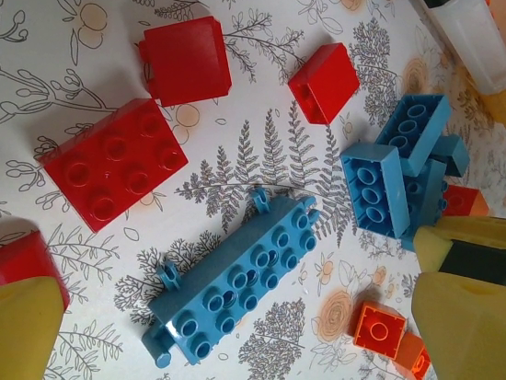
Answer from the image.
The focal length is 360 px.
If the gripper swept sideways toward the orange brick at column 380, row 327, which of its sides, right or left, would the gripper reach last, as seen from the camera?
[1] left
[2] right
2

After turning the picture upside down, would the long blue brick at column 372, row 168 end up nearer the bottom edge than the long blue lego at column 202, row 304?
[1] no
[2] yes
2

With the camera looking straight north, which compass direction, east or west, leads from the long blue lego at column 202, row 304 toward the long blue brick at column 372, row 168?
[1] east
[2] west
1

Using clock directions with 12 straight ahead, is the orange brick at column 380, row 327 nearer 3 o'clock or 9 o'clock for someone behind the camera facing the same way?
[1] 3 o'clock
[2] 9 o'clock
1

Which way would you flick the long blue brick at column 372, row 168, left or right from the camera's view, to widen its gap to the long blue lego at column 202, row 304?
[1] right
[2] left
1

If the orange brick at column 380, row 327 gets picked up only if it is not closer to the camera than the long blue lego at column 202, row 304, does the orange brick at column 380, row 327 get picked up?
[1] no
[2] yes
2

